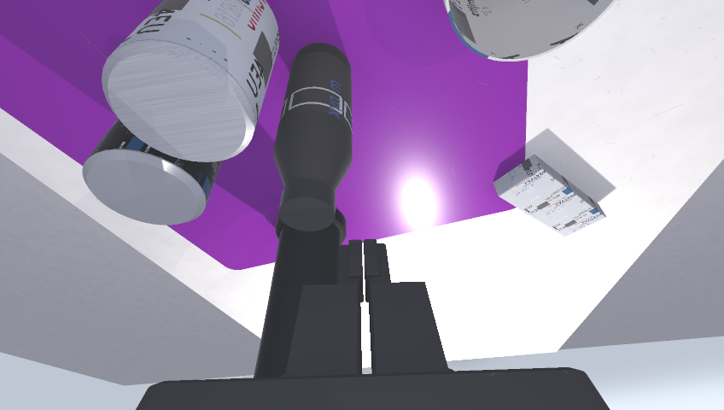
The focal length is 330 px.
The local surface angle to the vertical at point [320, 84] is 0 degrees.
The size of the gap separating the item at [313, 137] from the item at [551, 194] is 205 mm.
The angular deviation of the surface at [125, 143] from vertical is 0 degrees.
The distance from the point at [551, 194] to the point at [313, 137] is 301 mm.
